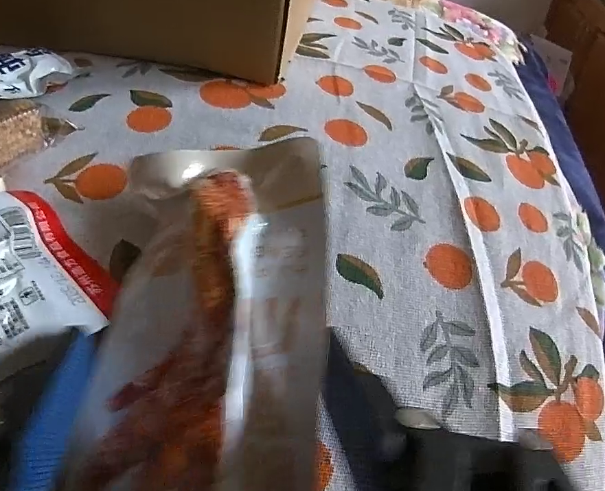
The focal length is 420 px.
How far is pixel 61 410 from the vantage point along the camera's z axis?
72 millimetres

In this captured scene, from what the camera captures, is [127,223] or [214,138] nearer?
[127,223]

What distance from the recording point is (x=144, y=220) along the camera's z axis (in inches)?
5.67

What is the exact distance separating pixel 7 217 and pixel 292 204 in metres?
0.096

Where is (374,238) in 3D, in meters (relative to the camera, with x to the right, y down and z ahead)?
(0.028, -0.002, 0.159)

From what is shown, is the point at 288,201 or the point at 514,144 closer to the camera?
the point at 288,201

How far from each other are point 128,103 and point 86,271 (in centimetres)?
9.9

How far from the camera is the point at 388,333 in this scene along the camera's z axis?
0.137 metres

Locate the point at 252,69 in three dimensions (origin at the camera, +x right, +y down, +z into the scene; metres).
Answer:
(-0.022, -0.089, 0.199)

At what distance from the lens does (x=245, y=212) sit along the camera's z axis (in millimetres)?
128

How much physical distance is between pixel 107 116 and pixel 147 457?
15.3cm

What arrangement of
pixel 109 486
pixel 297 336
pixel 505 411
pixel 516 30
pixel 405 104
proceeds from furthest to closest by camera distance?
pixel 516 30, pixel 405 104, pixel 505 411, pixel 297 336, pixel 109 486

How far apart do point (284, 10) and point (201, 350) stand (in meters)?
0.152

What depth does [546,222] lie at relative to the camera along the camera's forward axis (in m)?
0.188

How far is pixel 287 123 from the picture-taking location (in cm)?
19.1

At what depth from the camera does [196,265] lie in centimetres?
11.4

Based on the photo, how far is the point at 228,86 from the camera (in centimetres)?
20.2

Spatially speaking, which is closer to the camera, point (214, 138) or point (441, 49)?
point (214, 138)

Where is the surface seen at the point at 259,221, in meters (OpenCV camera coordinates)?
(-0.013, -0.007, 0.129)

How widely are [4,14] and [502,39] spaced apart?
119.8 centimetres

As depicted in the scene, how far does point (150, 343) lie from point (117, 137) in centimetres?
10.6

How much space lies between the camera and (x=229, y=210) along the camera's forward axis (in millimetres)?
125

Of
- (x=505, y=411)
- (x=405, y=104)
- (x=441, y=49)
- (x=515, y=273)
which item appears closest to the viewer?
(x=505, y=411)
